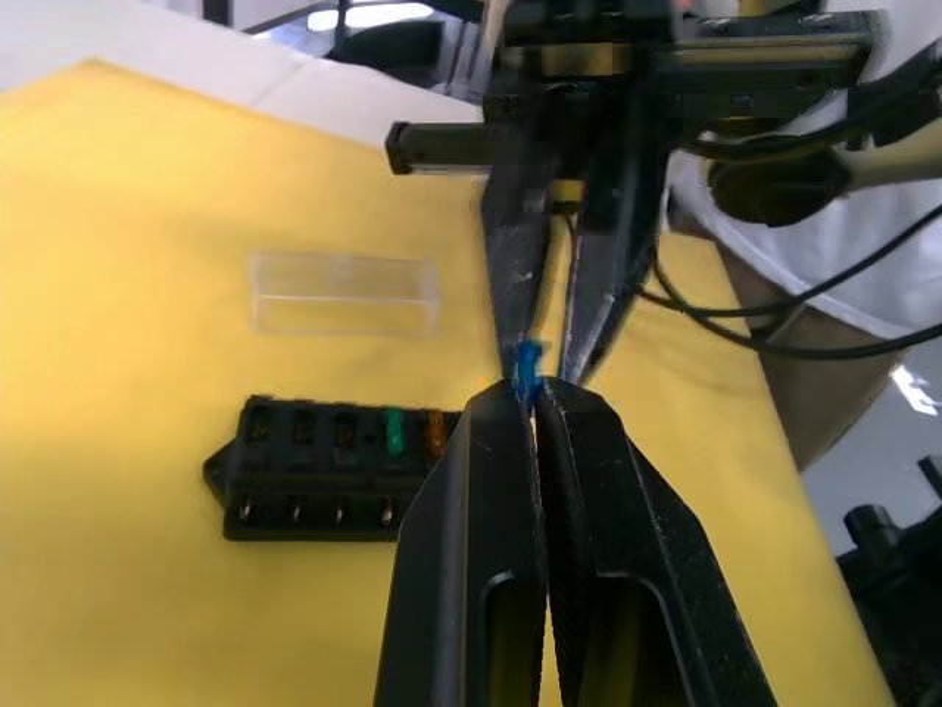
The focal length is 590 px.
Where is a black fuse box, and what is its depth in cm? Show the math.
Pixel: (309, 470)
Opposite edges: (324, 539), (334, 404)
Apparent span = sqrt((334 - 324)**2 + (539 - 404)**2) = 135 px
Real span ~ 4.8 cm
Distance from the camera = focal length * real span / apparent span = 590 * 4.8 / 135 = 21.0 cm
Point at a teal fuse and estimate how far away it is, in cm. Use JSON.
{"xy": [390, 416], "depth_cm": 22.4}
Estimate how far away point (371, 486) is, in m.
0.208
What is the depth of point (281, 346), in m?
0.275
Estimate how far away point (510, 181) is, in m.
0.133
